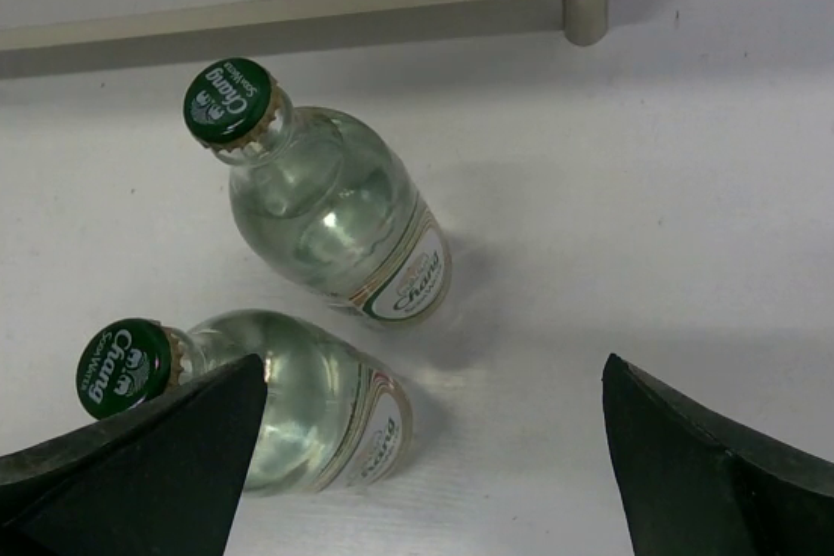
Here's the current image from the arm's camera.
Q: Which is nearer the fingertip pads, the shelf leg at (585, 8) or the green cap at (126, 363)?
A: the green cap
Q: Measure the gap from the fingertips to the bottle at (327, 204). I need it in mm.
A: 75 mm
